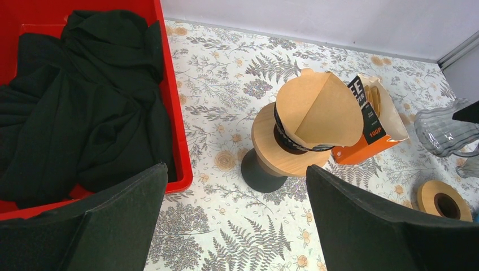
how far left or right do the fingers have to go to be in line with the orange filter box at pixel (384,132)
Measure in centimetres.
24.6 cm to the right to line up with the orange filter box at pixel (384,132).

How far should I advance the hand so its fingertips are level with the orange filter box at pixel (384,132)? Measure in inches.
Roughly 7.4 in ahead of the tips.

